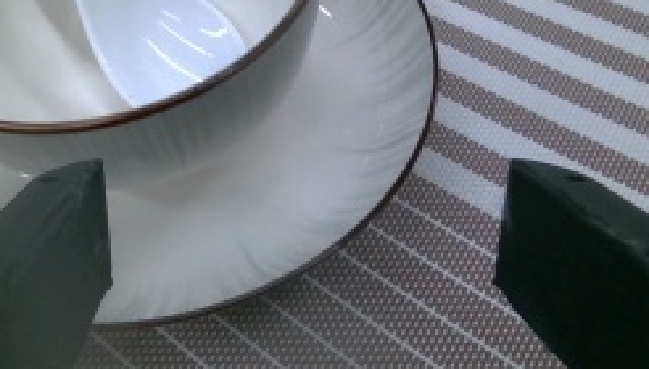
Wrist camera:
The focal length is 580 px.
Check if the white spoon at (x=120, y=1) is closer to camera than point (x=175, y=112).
No
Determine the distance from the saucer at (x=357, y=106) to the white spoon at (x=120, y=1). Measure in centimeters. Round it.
8 cm
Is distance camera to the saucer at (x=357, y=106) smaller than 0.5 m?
Yes
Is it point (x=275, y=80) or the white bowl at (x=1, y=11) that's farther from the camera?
The white bowl at (x=1, y=11)
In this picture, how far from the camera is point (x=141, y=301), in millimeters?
146 mm
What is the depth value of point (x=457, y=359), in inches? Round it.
7 in
